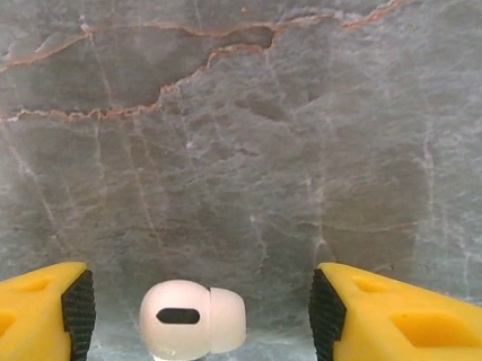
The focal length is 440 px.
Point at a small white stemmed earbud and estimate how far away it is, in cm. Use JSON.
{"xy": [187, 319], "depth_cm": 8.6}
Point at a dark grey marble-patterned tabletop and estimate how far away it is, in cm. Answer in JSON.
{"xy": [196, 19], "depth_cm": 8.6}
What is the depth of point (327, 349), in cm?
8.2
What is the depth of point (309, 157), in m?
0.088
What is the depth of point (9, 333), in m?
0.063
